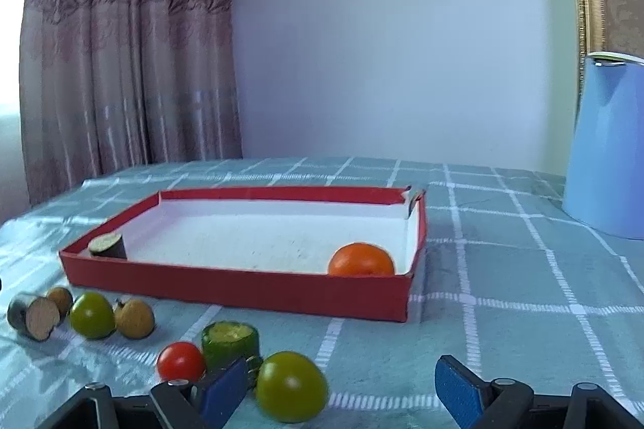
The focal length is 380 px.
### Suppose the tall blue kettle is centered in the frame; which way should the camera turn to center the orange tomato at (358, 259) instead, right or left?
Left

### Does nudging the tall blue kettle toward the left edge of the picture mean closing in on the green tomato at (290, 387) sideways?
Yes

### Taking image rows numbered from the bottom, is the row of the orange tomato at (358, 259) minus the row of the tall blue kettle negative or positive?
Negative

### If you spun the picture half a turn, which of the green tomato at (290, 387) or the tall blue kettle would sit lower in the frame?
The tall blue kettle

